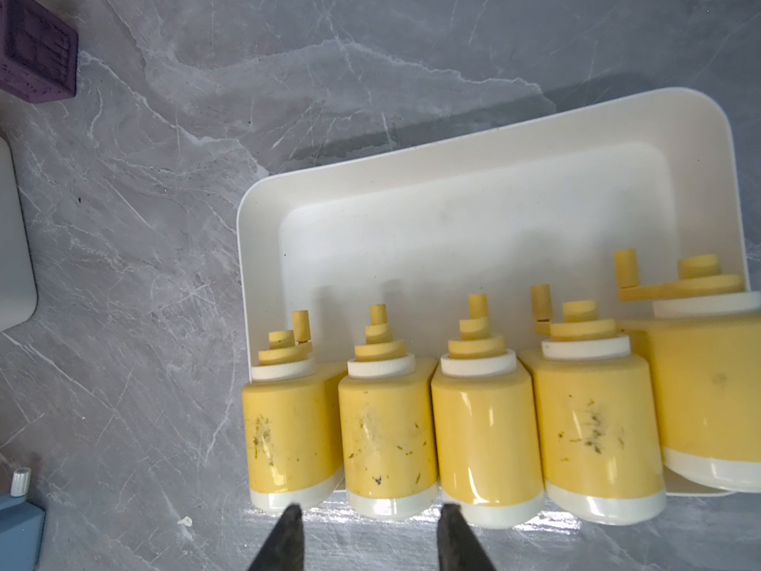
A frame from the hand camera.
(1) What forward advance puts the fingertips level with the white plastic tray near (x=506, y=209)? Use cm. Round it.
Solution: 18
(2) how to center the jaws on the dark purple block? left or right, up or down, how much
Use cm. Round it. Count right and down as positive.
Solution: [-29, -13]
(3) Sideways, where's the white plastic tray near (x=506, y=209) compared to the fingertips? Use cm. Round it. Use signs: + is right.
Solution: 8
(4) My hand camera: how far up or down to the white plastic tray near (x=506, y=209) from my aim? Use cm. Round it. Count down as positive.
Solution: -3
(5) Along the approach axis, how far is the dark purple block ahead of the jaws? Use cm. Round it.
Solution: 29
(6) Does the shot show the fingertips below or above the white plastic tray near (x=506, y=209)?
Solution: below
